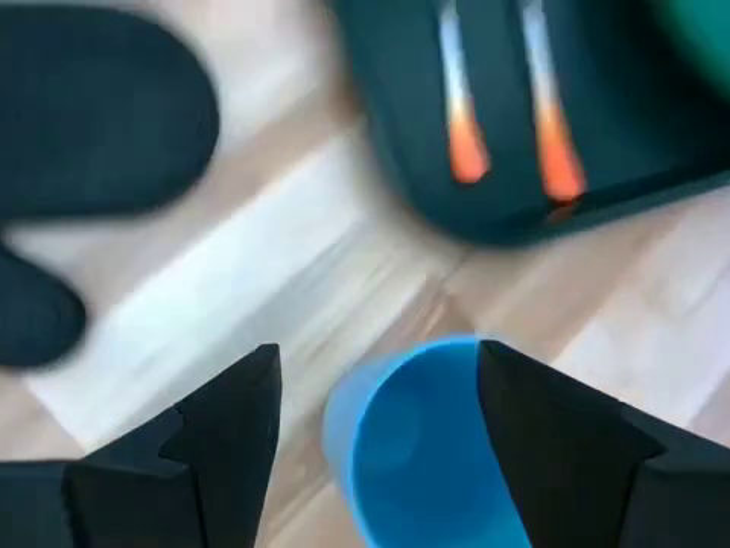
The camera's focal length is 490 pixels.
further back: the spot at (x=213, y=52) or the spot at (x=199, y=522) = spot at (x=213, y=52)
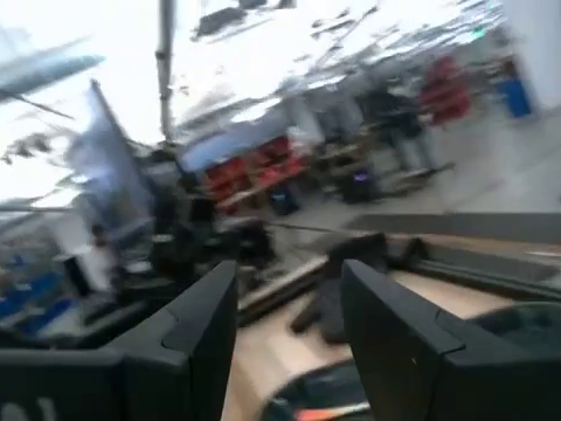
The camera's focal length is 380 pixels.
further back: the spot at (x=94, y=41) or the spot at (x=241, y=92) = spot at (x=241, y=92)
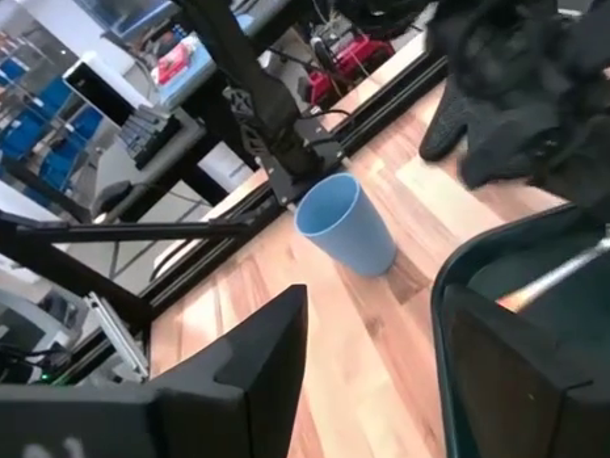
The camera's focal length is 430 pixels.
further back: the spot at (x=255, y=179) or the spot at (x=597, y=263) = spot at (x=255, y=179)
